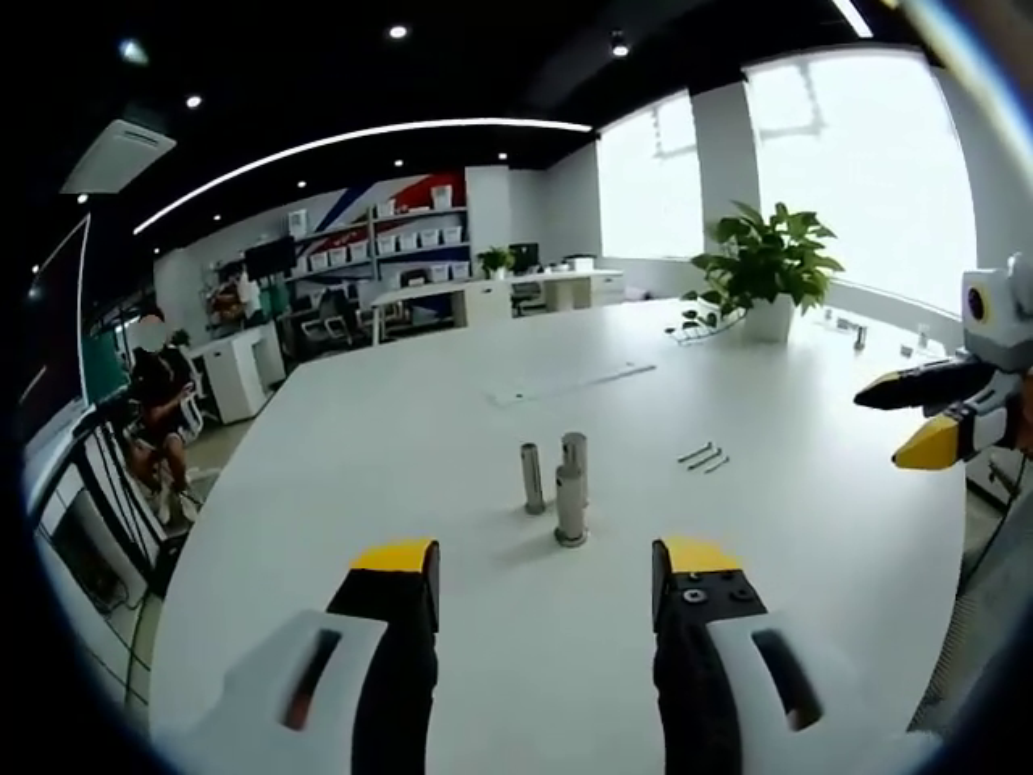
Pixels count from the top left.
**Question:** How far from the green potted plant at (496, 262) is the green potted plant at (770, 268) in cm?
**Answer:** approx. 305.7 centimeters

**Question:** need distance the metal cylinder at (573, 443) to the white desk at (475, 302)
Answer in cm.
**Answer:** approx. 284.8 centimeters

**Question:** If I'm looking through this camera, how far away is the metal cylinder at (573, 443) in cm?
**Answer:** approx. 26.1 centimeters

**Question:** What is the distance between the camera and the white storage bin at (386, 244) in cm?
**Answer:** approx. 453.8 centimeters

